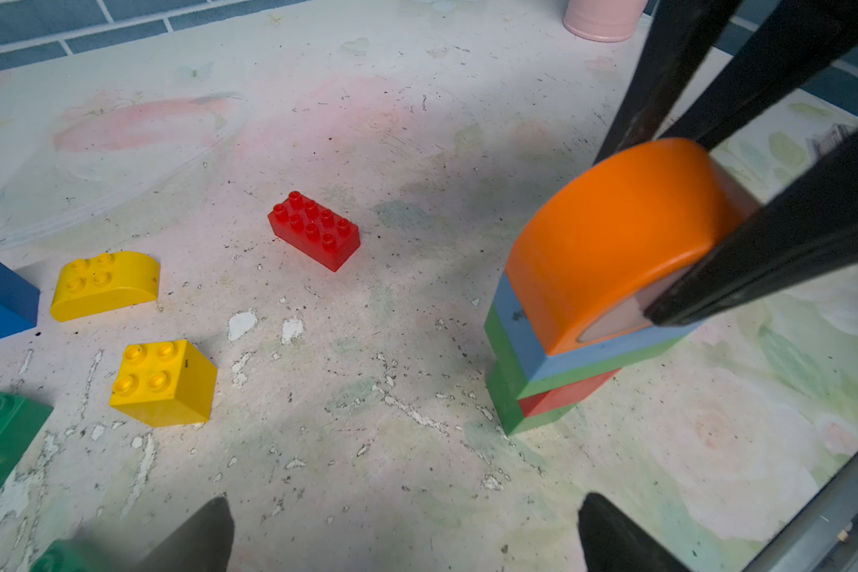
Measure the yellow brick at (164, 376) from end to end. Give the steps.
True size ~ 4.9 cm
Edges: (156, 427), (171, 341)
Size in the image = sqrt((171 - 156)**2 + (427 - 341)**2) = 87 px
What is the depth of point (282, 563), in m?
0.17
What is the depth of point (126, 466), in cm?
19.4
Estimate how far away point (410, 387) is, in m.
0.22
